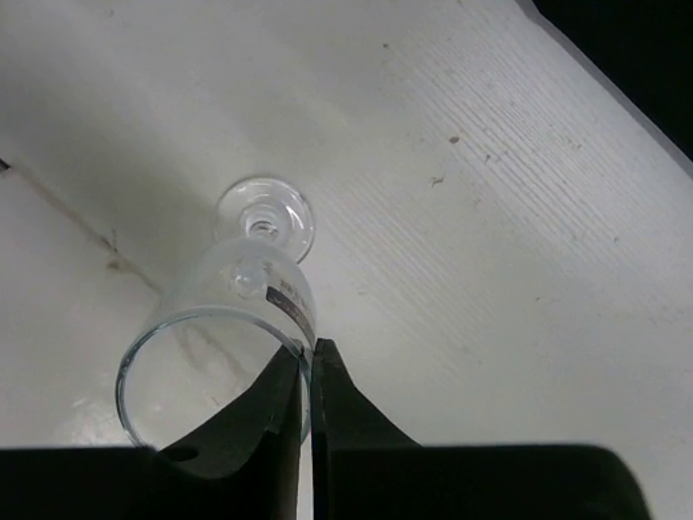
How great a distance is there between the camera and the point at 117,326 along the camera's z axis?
1.156 ft

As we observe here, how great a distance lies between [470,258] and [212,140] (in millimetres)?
183

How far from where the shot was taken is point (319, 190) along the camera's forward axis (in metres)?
0.338

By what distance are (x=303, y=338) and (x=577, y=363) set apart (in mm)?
300

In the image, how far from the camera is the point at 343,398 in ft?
0.319

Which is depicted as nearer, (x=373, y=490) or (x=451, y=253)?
(x=373, y=490)

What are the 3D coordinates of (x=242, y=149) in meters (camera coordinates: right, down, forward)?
(-0.065, -0.069, 0.330)

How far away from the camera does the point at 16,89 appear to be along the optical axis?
1.035 ft

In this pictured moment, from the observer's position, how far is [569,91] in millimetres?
328

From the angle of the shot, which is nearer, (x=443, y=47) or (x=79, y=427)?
(x=443, y=47)

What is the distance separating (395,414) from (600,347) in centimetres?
15.2

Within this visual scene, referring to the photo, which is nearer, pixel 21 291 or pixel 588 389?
pixel 21 291

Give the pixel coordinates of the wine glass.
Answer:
[232,327]

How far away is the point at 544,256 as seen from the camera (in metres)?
0.354

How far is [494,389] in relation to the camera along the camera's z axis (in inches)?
14.87

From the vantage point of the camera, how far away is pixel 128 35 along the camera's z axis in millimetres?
310

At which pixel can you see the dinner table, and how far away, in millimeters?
[526,216], 347 millimeters

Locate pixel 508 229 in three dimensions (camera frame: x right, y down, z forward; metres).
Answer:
(0.106, -0.020, 0.349)

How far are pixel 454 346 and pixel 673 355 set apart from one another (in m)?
0.159
